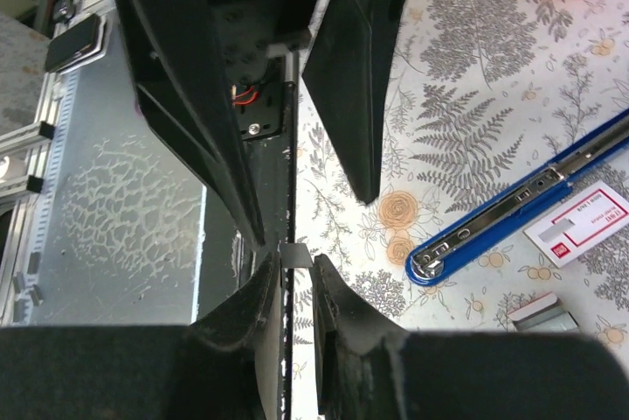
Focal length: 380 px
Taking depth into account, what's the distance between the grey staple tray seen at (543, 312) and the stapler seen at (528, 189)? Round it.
10 centimetres
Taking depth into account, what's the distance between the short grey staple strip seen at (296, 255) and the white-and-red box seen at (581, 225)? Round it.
26 centimetres
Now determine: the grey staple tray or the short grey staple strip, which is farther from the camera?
The grey staple tray
